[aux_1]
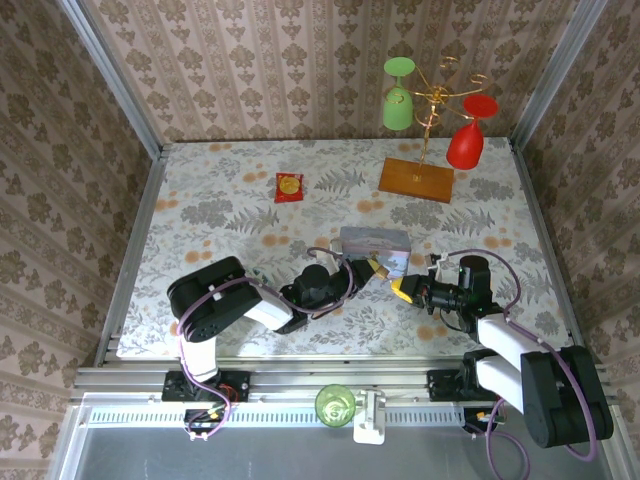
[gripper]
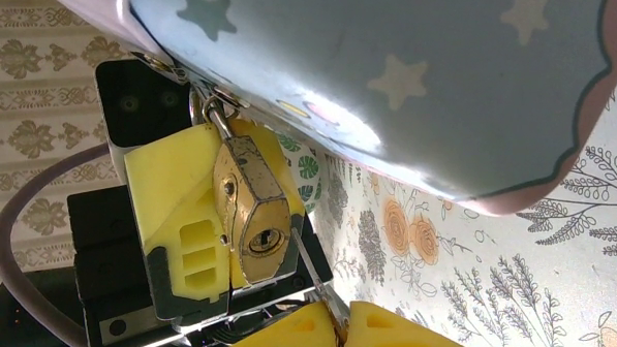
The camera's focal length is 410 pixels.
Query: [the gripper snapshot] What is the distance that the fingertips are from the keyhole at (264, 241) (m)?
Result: About 0.027 meters.
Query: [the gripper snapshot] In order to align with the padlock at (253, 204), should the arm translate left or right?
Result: Left.
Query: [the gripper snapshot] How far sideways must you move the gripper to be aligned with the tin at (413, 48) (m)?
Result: Right 0.007 meters.
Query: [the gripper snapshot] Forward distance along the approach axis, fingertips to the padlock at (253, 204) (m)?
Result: About 0.010 meters.
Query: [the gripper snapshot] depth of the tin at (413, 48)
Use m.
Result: About 0.044 meters.
